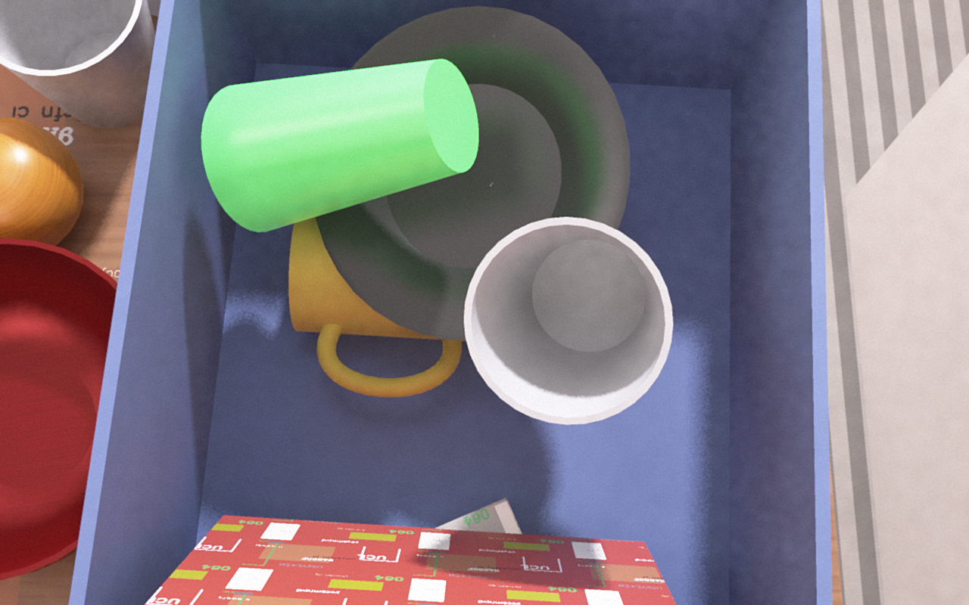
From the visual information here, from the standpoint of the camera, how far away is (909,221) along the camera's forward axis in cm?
132.0

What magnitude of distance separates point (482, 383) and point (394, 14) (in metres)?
0.210

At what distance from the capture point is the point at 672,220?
67.5cm

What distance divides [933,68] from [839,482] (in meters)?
0.599

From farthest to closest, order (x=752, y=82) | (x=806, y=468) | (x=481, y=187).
(x=752, y=82), (x=481, y=187), (x=806, y=468)

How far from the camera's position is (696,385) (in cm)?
64.9

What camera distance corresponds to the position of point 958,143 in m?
1.184

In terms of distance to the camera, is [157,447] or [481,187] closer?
[157,447]

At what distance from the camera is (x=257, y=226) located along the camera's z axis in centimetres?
55.7

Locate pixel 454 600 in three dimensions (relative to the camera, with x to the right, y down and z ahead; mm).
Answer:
(-13, 125, 485)

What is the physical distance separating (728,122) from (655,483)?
0.222 m

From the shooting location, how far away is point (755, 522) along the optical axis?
22.37 inches

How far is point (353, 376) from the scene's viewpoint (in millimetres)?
598

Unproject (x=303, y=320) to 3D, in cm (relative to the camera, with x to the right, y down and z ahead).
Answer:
(-9.5, 0.9, 60.8)

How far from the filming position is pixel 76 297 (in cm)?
63.6

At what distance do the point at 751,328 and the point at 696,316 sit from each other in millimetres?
60

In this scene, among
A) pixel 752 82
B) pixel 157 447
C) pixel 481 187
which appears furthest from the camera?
pixel 752 82

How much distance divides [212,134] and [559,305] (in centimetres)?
18.1

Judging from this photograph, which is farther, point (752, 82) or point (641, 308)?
point (752, 82)

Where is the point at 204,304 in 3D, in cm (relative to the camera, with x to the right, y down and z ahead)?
(-14.8, 0.1, 61.1)

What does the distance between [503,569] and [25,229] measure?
31.4 centimetres

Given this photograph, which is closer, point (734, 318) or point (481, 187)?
point (481, 187)

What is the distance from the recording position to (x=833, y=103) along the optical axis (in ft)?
5.211
